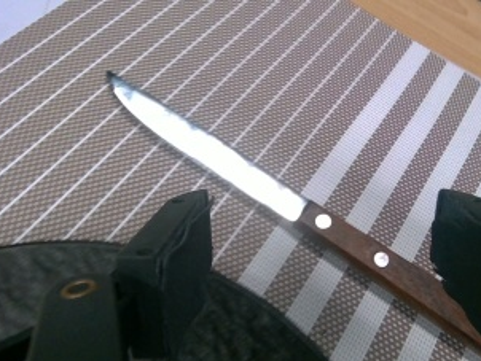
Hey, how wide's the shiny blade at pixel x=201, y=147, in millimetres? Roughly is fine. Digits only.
13
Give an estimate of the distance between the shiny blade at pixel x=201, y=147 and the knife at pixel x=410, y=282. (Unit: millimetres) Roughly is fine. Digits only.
104
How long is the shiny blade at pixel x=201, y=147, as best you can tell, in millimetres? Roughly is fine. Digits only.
105
